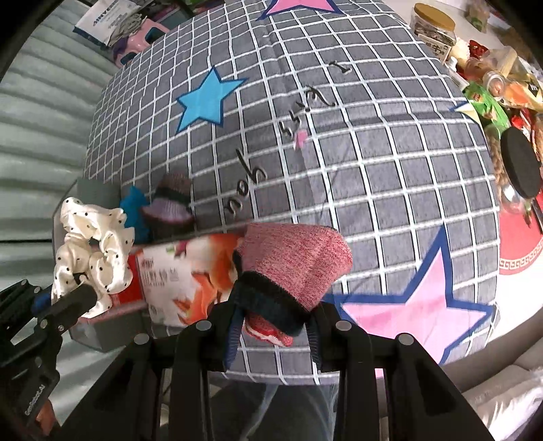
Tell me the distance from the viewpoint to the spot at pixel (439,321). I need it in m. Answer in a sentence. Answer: The camera is separated from the spot at pixel (439,321) by 0.168 meters.
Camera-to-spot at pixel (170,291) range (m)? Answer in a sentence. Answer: The distance between the lens and the spot at pixel (170,291) is 0.190 meters.
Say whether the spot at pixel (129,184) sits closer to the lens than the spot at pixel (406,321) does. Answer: No.
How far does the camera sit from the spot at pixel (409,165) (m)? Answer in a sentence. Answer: The distance from the camera to the spot at pixel (409,165) is 0.187 meters.
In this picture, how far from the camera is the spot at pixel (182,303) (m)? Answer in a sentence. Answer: The z-distance from the camera to the spot at pixel (182,303) is 0.186 meters.
